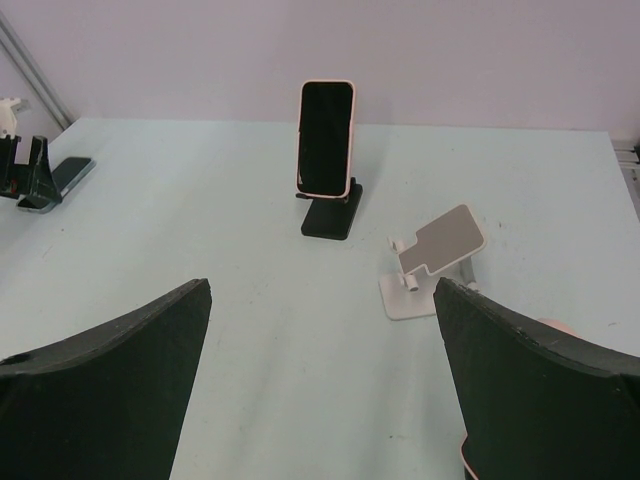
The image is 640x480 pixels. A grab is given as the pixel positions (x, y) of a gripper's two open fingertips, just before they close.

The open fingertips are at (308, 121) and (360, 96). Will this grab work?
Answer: No

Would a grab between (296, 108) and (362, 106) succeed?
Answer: Yes

